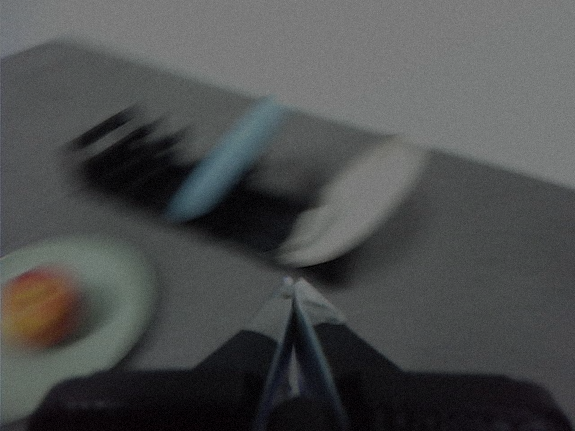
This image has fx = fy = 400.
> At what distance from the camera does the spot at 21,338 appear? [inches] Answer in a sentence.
From the lens, the spot at 21,338 is about 14.3 in away.
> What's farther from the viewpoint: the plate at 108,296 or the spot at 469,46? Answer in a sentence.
Between the plate at 108,296 and the spot at 469,46, the one lying at greater depth is the spot at 469,46.
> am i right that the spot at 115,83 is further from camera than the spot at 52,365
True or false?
true
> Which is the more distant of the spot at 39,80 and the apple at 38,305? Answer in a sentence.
Of the spot at 39,80 and the apple at 38,305, the camera is farther from the spot at 39,80.
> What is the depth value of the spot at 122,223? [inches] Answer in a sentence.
The camera sees the spot at 122,223 at a depth of 21.2 in.
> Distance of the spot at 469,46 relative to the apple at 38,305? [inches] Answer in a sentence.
The 3D distance between the apple at 38,305 and the spot at 469,46 comes to 26.6 in.
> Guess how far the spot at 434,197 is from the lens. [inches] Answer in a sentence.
In camera coordinates, the spot at 434,197 has a depth of 25.6 in.
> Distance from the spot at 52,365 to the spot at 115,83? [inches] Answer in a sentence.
As the crow flies, the spot at 115,83 to the spot at 52,365 is 23.3 in.
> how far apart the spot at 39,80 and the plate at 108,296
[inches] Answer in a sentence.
Taking depth into account, the spot at 39,80 and the plate at 108,296 are 22.1 in apart.
